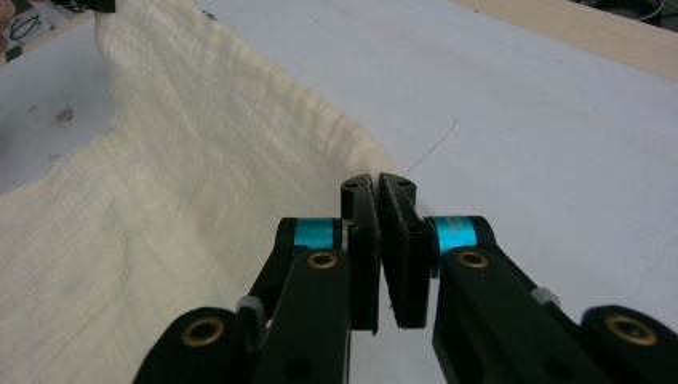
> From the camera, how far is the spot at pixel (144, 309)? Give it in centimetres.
21.1
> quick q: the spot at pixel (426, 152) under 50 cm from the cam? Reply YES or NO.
YES
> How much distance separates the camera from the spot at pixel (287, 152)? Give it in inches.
7.4
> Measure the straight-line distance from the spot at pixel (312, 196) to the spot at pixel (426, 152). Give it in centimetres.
9.4
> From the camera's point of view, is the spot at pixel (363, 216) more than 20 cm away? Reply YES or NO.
NO
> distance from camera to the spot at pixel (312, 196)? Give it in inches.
7.1
